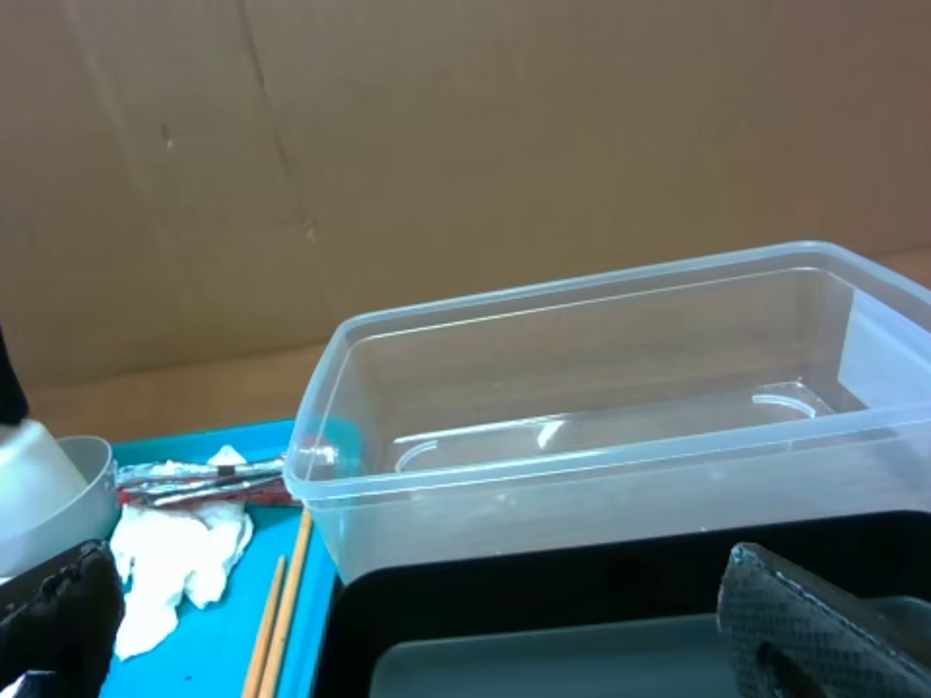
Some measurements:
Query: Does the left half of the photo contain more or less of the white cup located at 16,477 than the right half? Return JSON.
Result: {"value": "more"}
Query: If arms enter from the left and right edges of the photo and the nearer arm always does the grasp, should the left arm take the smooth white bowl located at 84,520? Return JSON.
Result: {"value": "yes"}
